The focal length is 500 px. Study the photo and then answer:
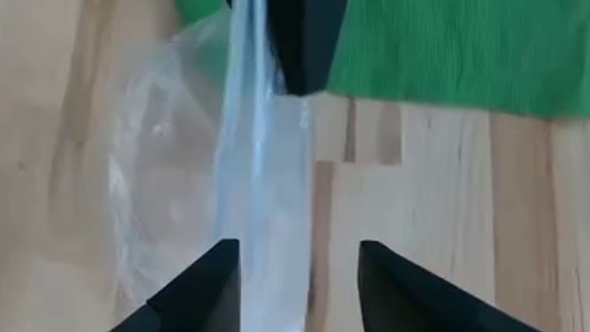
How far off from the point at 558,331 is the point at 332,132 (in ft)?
0.452

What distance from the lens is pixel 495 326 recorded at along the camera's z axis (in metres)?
0.069

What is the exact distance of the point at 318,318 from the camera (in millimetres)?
232

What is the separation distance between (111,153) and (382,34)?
0.154 metres

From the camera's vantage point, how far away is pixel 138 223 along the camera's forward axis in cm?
24.1

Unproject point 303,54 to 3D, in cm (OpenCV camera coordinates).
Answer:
(0.2, -2.6, 11.9)

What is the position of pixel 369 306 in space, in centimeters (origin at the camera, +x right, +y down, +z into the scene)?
(1.4, 2.7, 9.7)

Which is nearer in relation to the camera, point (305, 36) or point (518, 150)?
point (305, 36)

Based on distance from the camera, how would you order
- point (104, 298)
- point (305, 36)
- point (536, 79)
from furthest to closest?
point (536, 79) → point (104, 298) → point (305, 36)

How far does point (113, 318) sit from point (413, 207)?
0.499 feet

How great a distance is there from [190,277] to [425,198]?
18.2 centimetres

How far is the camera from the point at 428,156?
0.254m

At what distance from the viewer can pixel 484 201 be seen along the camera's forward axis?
249 mm

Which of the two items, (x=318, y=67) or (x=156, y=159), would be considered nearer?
(x=318, y=67)

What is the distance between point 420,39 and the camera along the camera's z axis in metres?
0.270

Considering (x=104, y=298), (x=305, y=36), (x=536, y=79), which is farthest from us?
(x=536, y=79)

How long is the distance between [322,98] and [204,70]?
0.063 metres

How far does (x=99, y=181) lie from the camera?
24.6 centimetres

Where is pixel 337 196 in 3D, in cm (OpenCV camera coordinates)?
(2.0, 1.5, 24.7)

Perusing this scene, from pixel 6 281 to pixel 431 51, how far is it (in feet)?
0.797

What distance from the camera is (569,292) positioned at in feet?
0.783

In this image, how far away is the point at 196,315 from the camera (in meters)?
0.070
